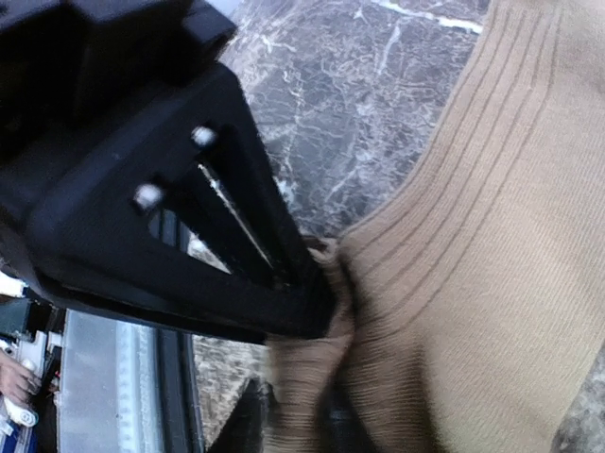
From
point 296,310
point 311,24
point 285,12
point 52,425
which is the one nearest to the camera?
point 296,310

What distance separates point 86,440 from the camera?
0.257 meters

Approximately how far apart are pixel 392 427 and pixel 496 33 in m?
0.142

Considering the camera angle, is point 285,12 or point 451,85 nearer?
point 451,85

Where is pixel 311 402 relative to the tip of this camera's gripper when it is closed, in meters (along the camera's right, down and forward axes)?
(0.006, 0.009, 0.007)

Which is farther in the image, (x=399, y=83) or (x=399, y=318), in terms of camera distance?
(x=399, y=83)

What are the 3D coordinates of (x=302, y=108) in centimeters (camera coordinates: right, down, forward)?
(0.4, -6.4, 16.5)

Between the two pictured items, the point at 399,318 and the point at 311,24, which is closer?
the point at 399,318

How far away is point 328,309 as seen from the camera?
0.312 ft

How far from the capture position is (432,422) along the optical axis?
0.234ft

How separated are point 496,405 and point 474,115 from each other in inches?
3.47

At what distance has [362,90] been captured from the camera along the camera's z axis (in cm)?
13.7

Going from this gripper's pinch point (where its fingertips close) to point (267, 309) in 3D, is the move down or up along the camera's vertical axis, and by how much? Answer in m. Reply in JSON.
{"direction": "up", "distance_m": 0.033}

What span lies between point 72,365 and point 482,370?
1.732ft

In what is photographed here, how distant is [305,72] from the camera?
0.177m

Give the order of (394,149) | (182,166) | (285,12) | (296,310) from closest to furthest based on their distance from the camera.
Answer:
(182,166) → (296,310) → (394,149) → (285,12)

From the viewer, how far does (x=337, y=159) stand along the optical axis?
0.435 ft

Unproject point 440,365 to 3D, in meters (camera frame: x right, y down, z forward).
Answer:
(0.040, 0.038, 0.076)

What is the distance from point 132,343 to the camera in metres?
0.217

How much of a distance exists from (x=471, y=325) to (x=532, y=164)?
4.9 centimetres

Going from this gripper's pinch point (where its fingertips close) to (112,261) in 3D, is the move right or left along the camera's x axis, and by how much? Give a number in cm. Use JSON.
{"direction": "left", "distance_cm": 2.9}

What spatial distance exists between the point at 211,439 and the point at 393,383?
0.324ft

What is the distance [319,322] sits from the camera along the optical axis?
0.091 meters

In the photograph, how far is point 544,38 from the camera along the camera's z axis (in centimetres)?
7.7

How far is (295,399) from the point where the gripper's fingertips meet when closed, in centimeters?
1.6

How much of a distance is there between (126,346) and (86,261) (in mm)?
230

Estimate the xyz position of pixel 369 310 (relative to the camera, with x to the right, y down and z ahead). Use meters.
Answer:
(0.024, 0.027, 0.099)
